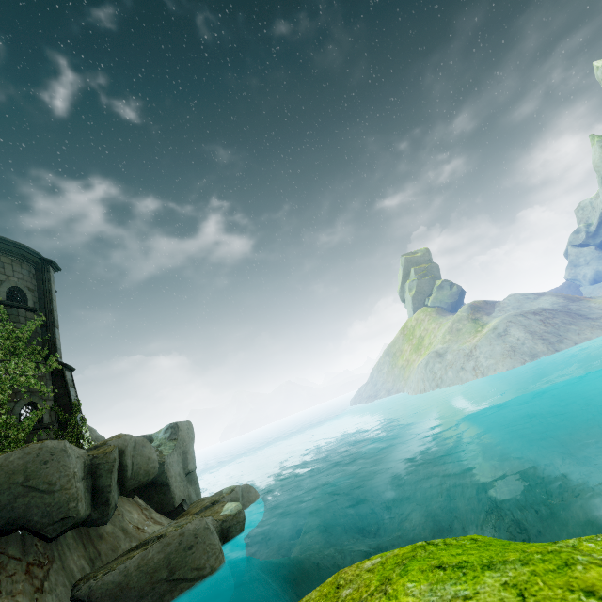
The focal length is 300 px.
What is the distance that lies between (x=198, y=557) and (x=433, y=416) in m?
28.3

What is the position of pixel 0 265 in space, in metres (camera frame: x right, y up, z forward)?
(-13.15, 1.54, 13.17)

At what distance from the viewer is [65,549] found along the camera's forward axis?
29.4 ft

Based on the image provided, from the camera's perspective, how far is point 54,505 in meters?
8.65

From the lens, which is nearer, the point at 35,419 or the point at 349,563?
the point at 35,419

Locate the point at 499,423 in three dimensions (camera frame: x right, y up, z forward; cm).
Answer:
(1477, -916, 2245)

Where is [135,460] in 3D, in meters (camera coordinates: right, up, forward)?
(-7.12, -6.87, 12.98)

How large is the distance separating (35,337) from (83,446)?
209 inches

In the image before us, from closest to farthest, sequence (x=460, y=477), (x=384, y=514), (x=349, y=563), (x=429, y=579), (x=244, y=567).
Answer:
(x=429, y=579)
(x=244, y=567)
(x=349, y=563)
(x=460, y=477)
(x=384, y=514)

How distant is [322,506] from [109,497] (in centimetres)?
2157

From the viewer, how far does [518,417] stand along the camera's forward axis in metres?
22.1

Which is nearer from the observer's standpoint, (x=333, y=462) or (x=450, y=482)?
(x=450, y=482)

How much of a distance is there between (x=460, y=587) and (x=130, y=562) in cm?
1115

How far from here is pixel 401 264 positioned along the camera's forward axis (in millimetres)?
67000

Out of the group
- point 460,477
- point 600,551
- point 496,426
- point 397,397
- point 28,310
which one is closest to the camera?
point 600,551

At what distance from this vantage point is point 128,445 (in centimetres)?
1274

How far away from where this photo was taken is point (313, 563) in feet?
57.3

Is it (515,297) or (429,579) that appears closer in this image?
(429,579)

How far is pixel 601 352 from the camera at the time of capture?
23922 millimetres

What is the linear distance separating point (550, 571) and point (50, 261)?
19880 mm

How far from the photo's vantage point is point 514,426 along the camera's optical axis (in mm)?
21547

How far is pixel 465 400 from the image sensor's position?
2859 centimetres

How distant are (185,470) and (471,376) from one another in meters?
26.9
